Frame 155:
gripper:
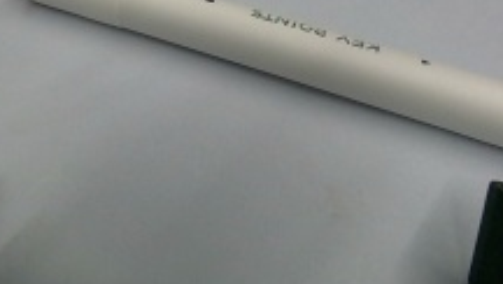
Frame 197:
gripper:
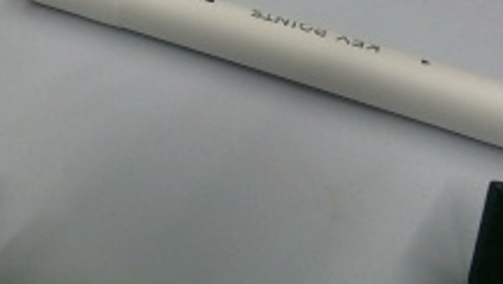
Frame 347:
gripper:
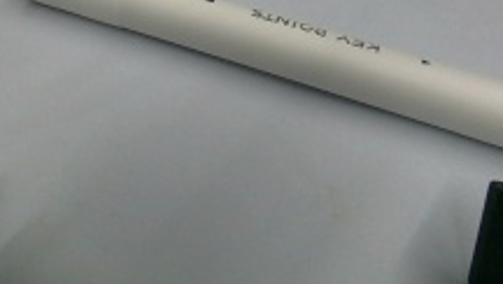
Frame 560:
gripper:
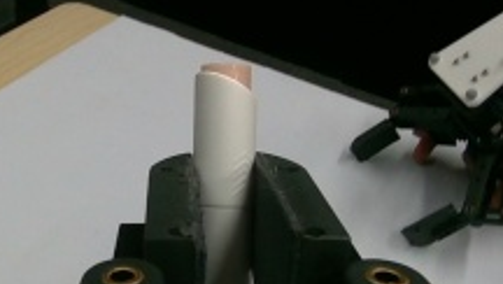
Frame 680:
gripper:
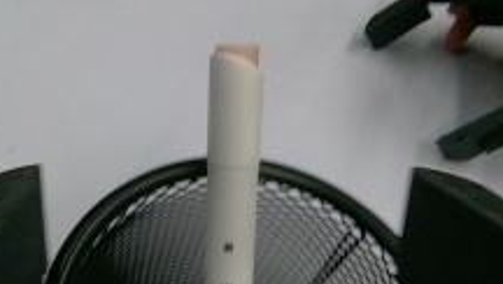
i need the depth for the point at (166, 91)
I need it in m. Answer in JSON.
{"value_m": 0.287}
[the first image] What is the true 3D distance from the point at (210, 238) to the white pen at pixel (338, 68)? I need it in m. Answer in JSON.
{"value_m": 0.046}
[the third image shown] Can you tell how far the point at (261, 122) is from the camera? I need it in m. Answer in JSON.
{"value_m": 0.117}
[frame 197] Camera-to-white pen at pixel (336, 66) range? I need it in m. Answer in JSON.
{"value_m": 0.114}
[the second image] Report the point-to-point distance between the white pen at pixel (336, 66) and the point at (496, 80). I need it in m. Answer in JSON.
{"value_m": 0.035}
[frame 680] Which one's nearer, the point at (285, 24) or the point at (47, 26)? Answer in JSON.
{"value": "point at (47, 26)"}
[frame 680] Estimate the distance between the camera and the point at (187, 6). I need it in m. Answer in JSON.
{"value_m": 0.345}
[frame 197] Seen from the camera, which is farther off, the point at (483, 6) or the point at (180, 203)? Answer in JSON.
{"value": "point at (483, 6)"}
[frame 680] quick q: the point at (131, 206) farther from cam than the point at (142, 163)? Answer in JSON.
{"value": false}
